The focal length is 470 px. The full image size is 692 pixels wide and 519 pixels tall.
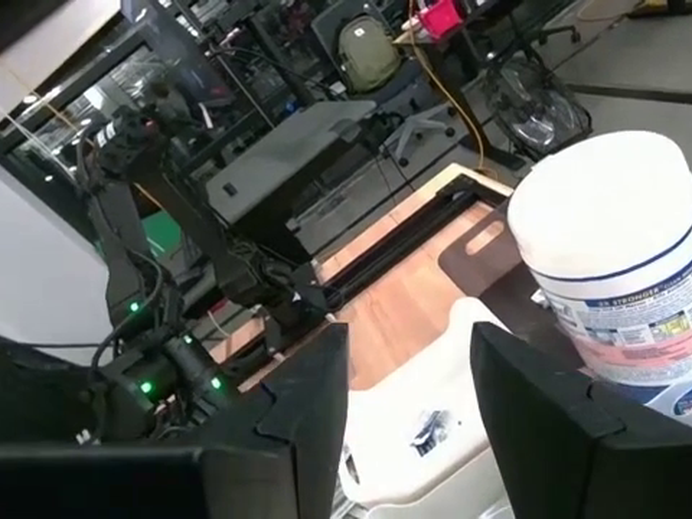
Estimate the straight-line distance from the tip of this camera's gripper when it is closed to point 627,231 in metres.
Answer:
0.19

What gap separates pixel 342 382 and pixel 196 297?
103.2 cm

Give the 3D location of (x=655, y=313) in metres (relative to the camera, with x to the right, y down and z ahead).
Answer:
(0.182, 0.032, 0.263)

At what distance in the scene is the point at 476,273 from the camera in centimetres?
56.7

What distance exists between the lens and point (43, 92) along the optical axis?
10.566ft

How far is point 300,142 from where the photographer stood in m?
1.20

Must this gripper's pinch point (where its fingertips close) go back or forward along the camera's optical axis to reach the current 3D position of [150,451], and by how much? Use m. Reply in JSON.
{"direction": "back", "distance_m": 0.073}

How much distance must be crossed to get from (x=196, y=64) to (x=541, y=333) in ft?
3.36

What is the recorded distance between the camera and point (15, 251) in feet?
10.77

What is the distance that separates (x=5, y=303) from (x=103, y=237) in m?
3.31

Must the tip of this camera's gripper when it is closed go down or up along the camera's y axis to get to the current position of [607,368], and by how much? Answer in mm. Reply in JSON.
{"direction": "down", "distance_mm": 58}

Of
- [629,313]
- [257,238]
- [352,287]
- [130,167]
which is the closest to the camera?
[629,313]

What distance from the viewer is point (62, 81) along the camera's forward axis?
10.572ft

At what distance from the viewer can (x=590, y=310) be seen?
0.914 feet

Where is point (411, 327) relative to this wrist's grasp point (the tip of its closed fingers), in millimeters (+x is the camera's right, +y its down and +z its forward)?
(72, 73, 514)

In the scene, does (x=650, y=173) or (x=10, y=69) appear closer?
(x=650, y=173)

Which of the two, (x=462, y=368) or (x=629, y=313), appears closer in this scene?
(x=629, y=313)

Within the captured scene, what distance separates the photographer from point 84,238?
3600mm

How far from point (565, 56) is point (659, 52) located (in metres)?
0.74

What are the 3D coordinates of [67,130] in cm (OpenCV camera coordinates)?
(-195.0, -90.4, 335.4)

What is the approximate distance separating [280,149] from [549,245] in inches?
43.16

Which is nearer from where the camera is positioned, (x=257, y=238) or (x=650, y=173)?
(x=650, y=173)

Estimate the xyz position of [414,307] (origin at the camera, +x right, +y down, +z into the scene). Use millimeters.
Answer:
(97, 68, 652)

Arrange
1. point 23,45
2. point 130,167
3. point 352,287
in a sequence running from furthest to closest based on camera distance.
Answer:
1. point 23,45
2. point 352,287
3. point 130,167

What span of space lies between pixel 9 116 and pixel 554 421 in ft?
13.17

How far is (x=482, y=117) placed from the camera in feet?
9.36

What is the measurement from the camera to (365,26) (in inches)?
121.42
